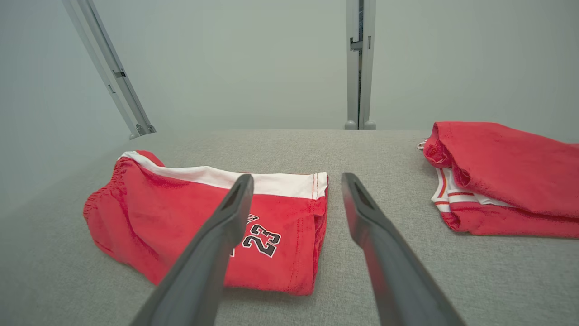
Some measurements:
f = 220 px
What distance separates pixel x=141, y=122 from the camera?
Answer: Approximately 1.066 m
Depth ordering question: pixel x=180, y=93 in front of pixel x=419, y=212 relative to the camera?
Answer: No
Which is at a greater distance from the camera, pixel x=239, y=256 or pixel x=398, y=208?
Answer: Pixel x=398, y=208
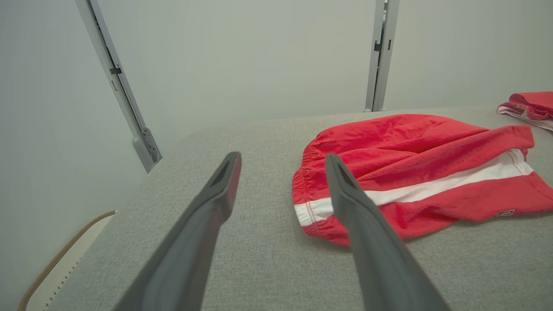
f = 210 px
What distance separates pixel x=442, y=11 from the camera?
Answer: Approximately 0.704 m
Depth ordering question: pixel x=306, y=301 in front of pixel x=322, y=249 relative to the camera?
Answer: Yes
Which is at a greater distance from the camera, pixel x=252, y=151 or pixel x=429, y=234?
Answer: Pixel x=252, y=151
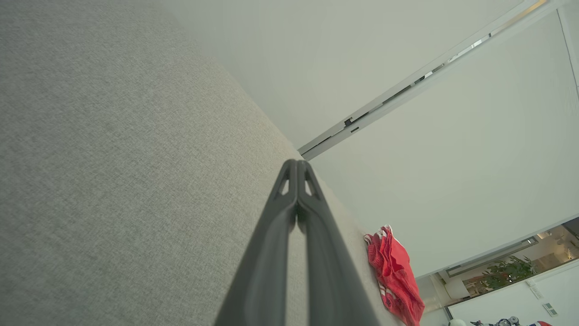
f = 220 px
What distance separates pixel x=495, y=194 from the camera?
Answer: Approximately 0.976 m
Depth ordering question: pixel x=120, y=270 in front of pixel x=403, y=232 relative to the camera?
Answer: Yes
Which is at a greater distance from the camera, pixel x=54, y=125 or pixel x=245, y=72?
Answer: Pixel x=245, y=72
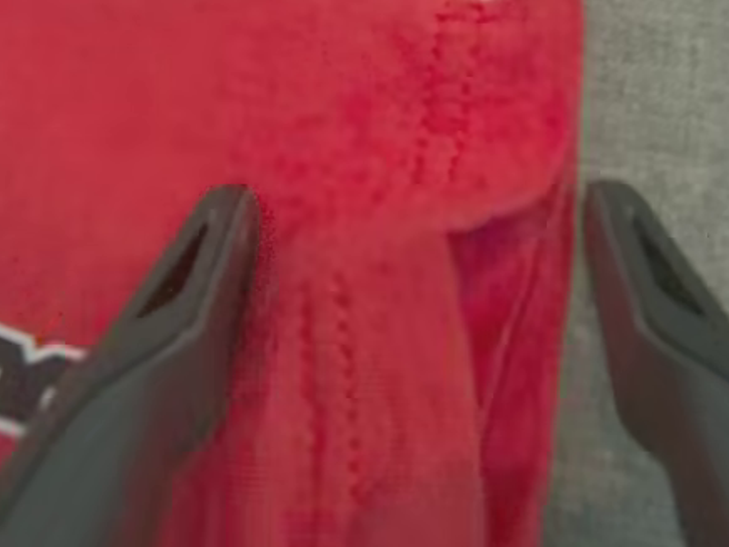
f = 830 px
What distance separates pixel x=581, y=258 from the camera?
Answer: Approximately 0.104 m
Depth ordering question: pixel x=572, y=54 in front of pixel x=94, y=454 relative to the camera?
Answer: No
